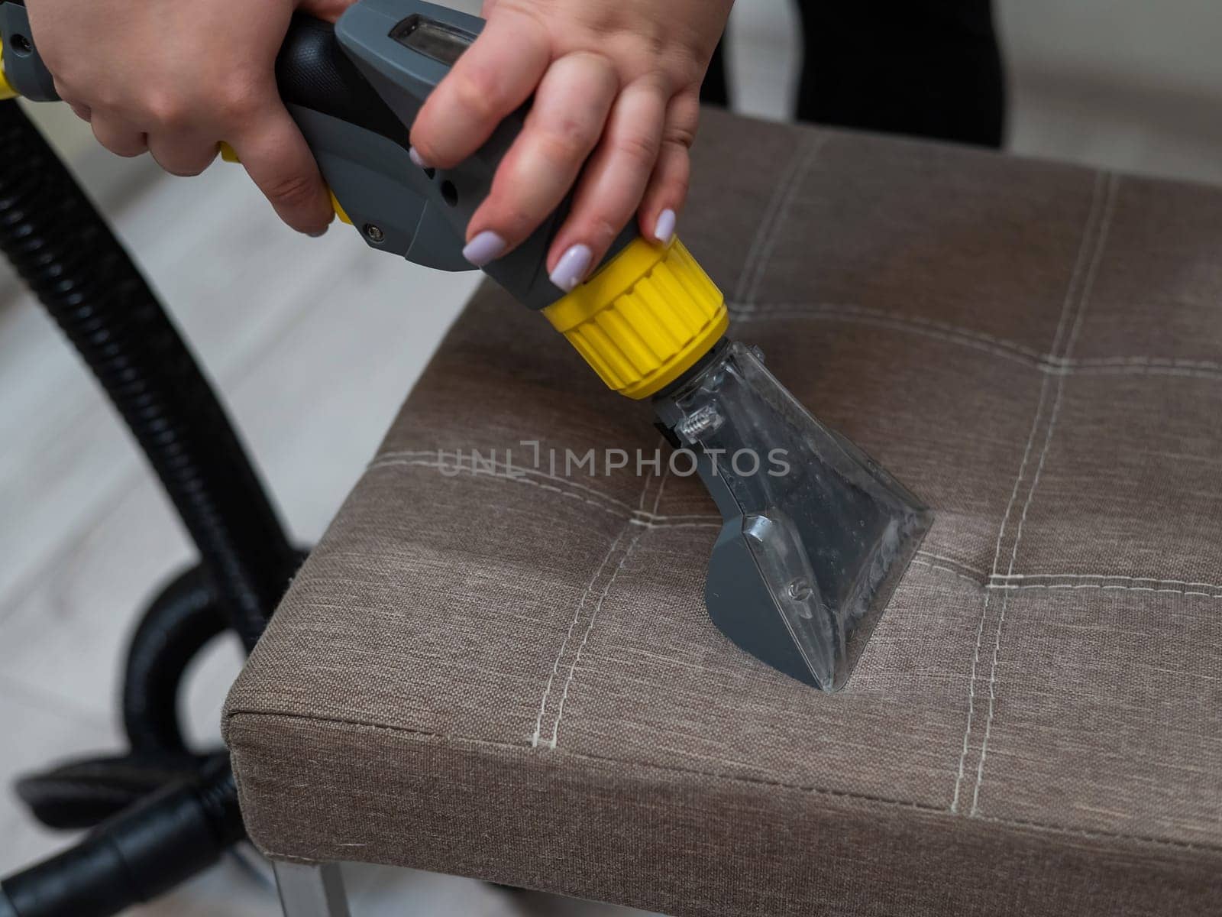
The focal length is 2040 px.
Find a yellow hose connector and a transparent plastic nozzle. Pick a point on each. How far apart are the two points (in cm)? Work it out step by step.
Yellow hose connector: at (643, 317), depth: about 66.4 cm
Transparent plastic nozzle: at (790, 519), depth: about 69.1 cm
Gap in the image plane: about 8.3 cm
Depth gap = 69.1 - 66.4 = 2.7 cm
Straight-line distance = sqrt(gap in the image plane^2 + depth gap^2) = sqrt(8.3^2 + 2.7^2) = 8.7 cm
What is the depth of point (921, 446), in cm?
75.7
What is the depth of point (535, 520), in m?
0.730
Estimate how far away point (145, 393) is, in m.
0.867
